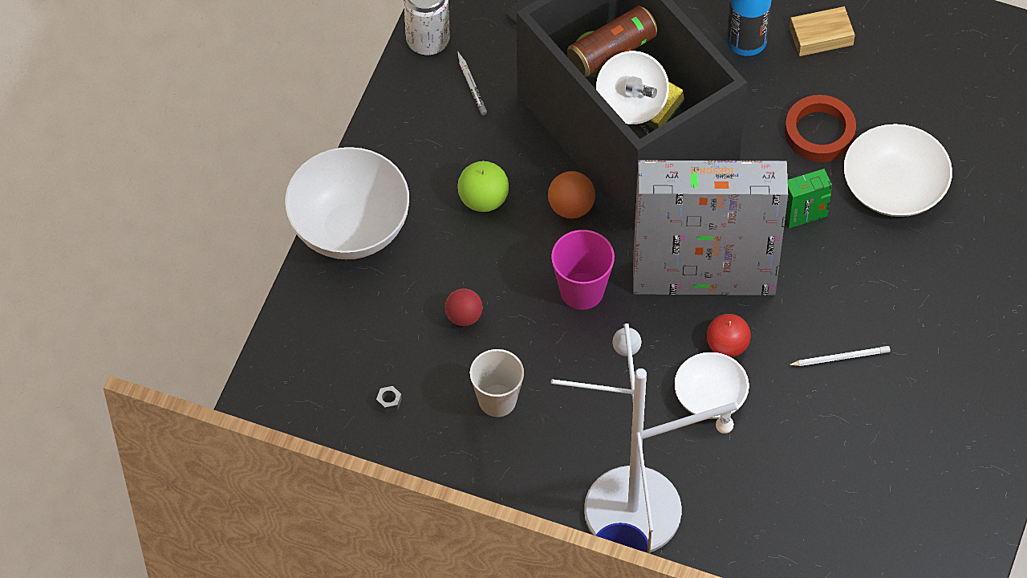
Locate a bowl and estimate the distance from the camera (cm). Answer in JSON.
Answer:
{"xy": [619, 78], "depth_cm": 482.4}

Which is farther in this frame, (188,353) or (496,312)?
(188,353)

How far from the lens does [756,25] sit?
16.310 ft

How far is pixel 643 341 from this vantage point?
15.693 ft

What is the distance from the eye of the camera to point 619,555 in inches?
160.99

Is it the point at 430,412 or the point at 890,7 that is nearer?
the point at 430,412

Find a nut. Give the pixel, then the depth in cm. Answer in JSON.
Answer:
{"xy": [387, 393], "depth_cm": 473.2}

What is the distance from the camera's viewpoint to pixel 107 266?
18.724 ft

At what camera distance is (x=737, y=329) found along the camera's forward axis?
186.08 inches

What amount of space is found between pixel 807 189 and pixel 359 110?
70.7 cm

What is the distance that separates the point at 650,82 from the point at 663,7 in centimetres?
11.3

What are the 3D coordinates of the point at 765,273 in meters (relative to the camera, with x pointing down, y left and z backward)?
(-0.023, -0.369, -4.767)

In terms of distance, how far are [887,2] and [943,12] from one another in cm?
8.9

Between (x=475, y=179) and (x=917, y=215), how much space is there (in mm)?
668

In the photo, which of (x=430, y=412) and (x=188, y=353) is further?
(x=188, y=353)

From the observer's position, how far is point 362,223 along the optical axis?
4885 millimetres

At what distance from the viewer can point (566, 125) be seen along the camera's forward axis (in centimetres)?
488.9

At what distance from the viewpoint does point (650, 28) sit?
4837mm

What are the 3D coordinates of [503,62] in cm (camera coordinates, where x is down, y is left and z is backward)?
(-35.1, 1.6, -503.7)
